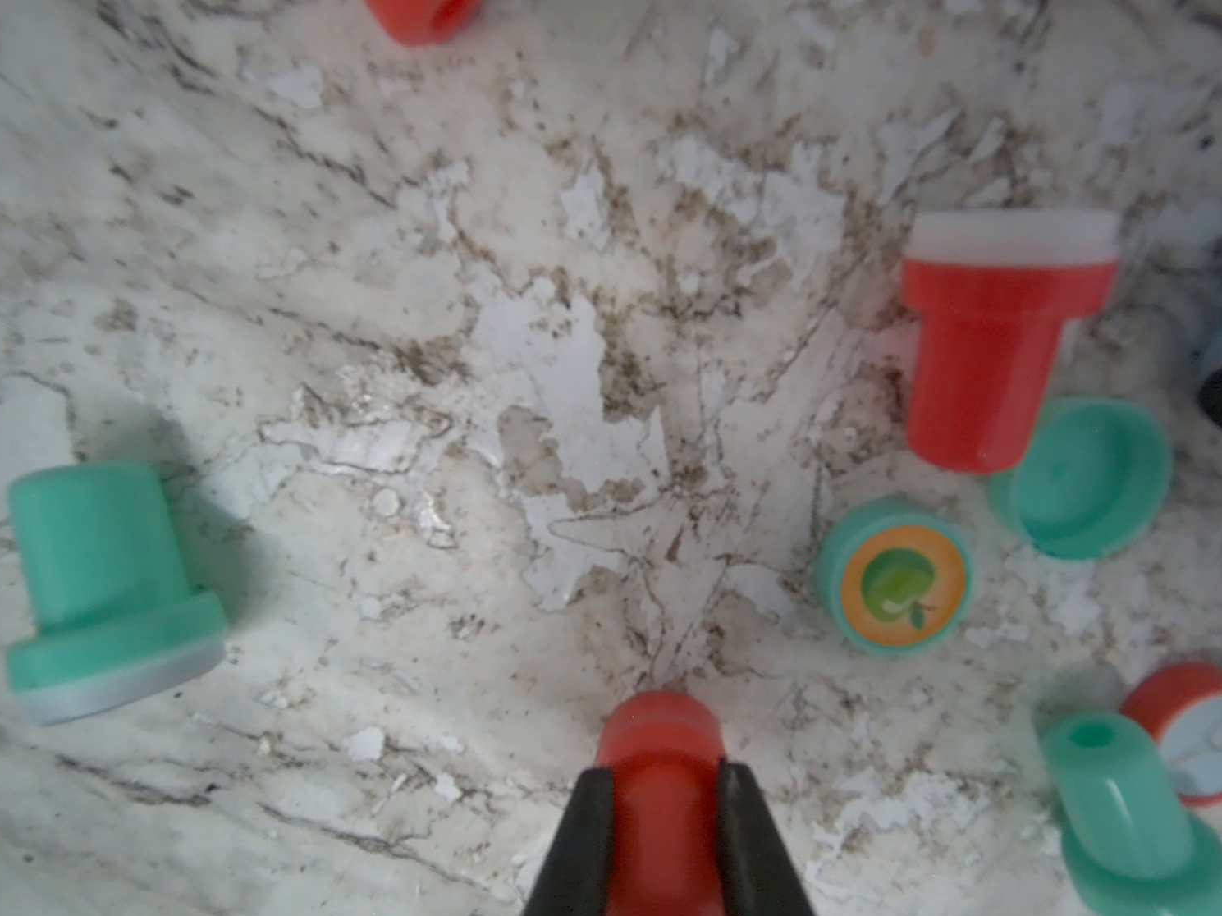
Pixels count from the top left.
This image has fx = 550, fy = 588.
Operator: Turned a quarter turn clockwise, would the teal stamp sit above the red sticker disc at (1201, 734) in the picture?
Robot: yes
Operator: From the camera's view, does putting your hand on the left side of the teal sticker disc at (895, 590) and pushing move the teal sticker disc at (895, 590) toward the teal stamp?
Robot: no
Operator: Sweeping your gaze from the left side of the picture, which of the red sticker disc at (1201, 734) or the teal sticker disc at (895, 590) would you notice later?
Robot: the red sticker disc
